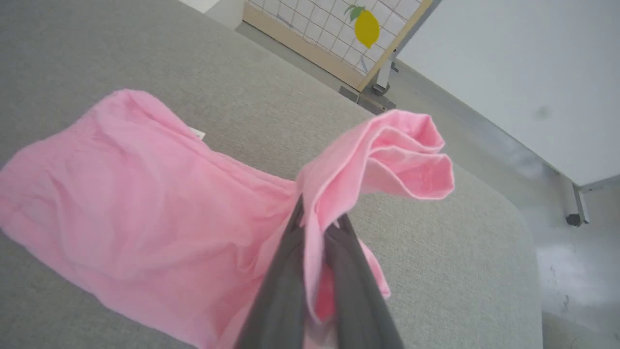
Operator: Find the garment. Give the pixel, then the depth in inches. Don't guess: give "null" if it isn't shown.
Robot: (x=145, y=204), 6.2 inches
